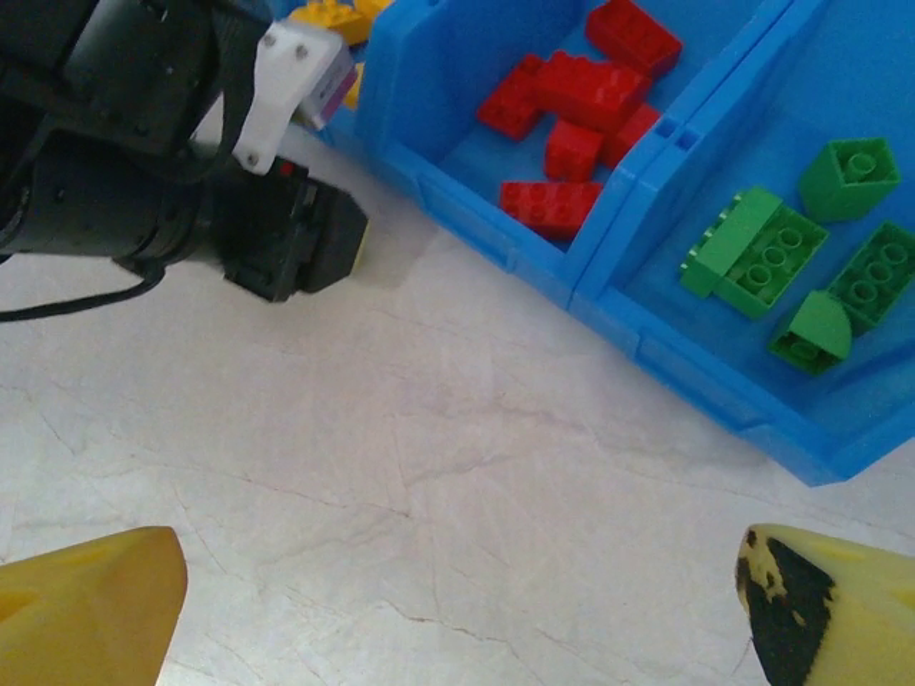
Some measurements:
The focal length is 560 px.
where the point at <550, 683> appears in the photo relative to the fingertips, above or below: below
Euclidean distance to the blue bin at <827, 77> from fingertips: 39.1 centimeters
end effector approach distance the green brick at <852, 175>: 26.1 centimeters
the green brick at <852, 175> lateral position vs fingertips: 22.6 centimeters to the right
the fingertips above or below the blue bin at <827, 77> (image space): below
